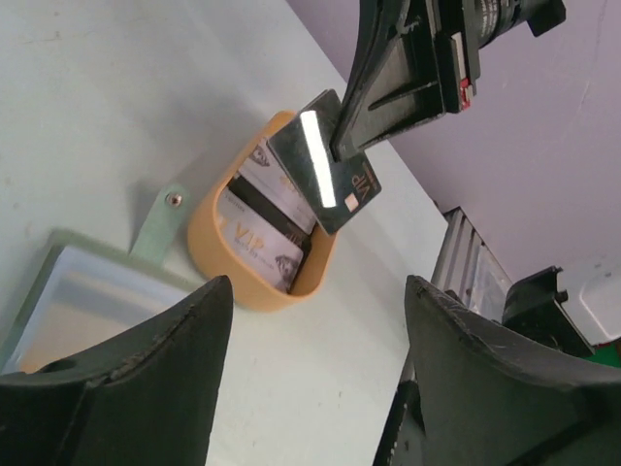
In the gripper's forward direction, the gap from the tips to the white credit card seen at [261, 247] measures 11.7 cm.
The white credit card seen at [261, 247] lies to the gripper's left.
